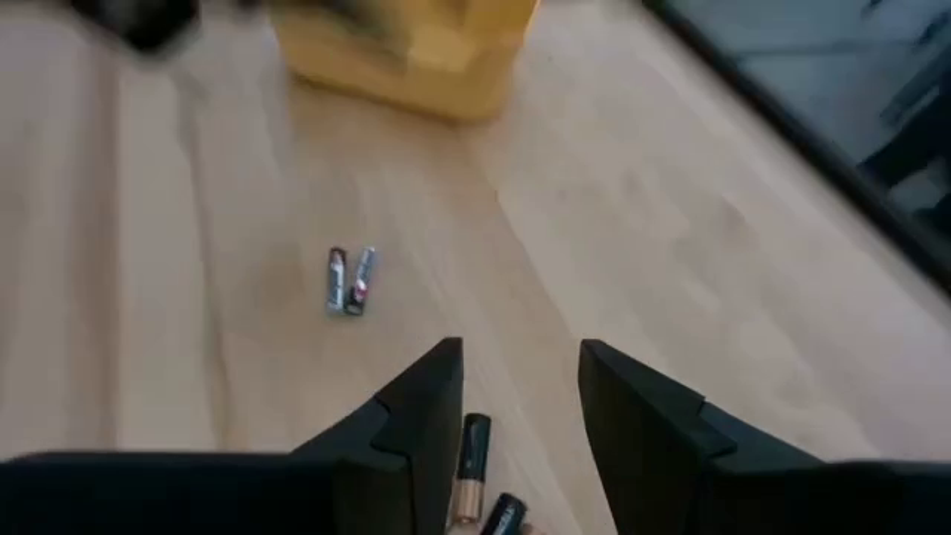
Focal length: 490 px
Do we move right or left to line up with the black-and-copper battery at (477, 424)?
left

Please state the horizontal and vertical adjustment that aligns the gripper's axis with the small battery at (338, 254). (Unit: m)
0.093 meters to the left, 0.034 meters down

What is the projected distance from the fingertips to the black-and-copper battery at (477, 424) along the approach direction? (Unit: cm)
9.9 centimeters

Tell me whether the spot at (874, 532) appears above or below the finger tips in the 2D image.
below

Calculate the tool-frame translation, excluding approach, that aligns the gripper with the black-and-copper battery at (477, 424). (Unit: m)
0.011 meters to the left, 0.096 meters down

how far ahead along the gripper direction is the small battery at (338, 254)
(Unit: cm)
17.2 centimeters

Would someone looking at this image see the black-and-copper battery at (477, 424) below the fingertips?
yes

